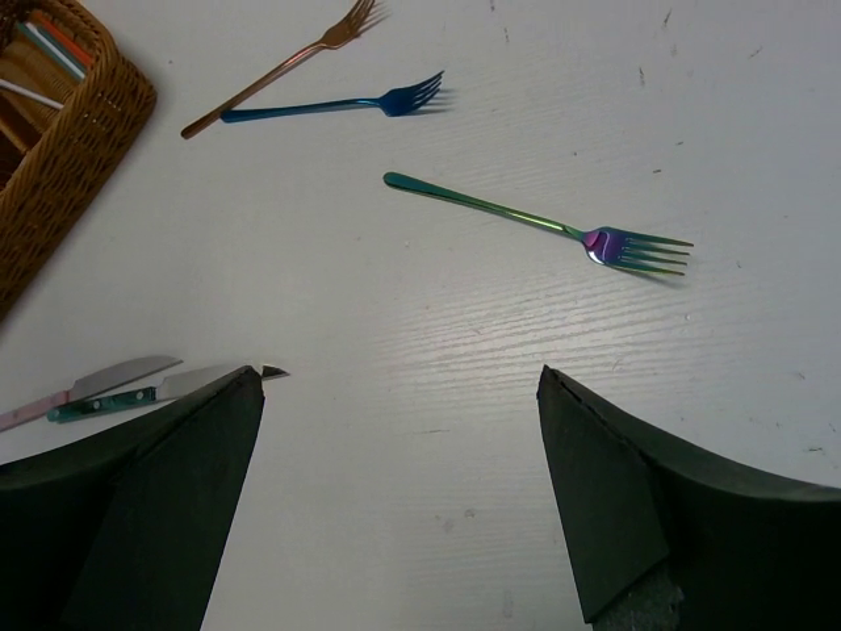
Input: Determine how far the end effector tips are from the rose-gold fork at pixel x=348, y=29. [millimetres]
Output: 382mm
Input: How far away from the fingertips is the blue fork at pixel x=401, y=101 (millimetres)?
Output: 302mm
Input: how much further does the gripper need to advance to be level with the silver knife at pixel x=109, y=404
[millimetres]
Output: 126mm
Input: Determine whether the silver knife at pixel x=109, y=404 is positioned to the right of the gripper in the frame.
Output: no
